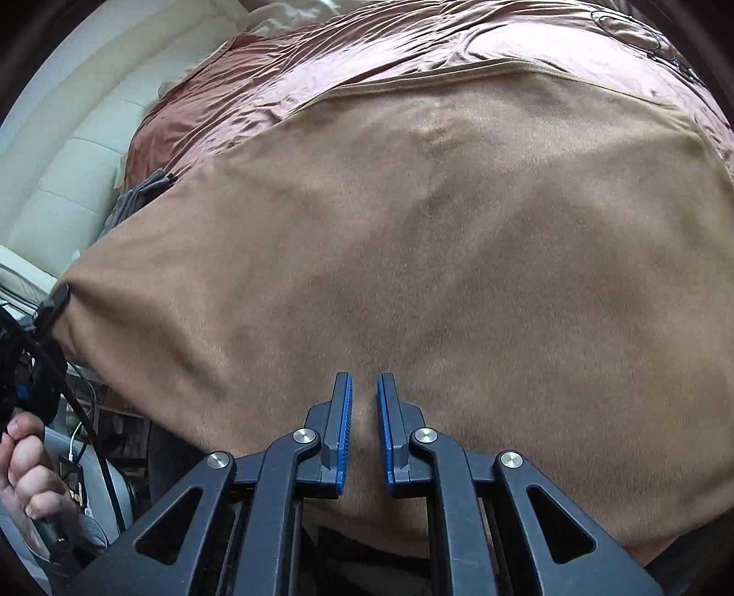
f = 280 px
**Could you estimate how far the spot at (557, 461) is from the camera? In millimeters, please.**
79 millimeters

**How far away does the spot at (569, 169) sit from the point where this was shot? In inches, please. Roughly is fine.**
4 inches

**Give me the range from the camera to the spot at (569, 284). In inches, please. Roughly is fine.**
4 inches

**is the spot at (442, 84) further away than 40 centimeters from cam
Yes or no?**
no

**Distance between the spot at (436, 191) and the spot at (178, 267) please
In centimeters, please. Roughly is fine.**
17 centimeters

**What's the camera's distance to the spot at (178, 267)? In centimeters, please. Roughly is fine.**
17 centimeters

